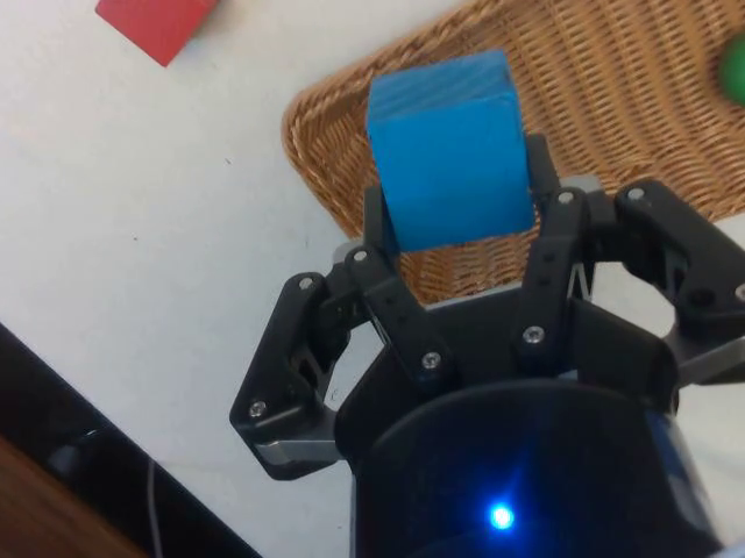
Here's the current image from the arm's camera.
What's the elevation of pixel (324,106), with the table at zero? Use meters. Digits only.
0.067
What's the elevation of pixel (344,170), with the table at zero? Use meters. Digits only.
0.044
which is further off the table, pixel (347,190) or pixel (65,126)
pixel (347,190)
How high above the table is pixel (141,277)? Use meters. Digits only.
0.000
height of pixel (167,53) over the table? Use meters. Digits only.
0.048
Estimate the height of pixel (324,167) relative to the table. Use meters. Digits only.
0.056
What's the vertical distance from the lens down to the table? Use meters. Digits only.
0.439
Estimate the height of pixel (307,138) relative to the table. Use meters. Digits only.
0.061
